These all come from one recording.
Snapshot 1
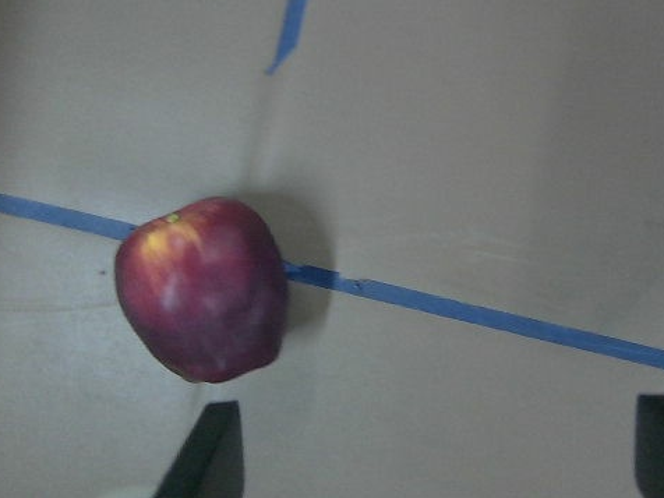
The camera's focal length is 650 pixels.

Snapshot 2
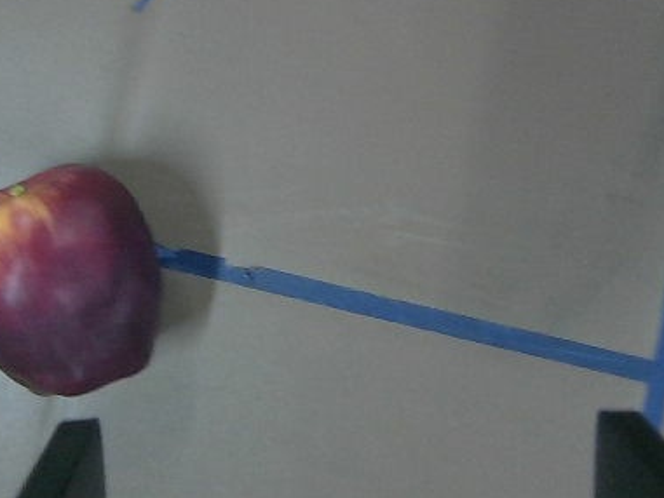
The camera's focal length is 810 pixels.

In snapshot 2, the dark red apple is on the left.
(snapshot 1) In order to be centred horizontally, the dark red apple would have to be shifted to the right.
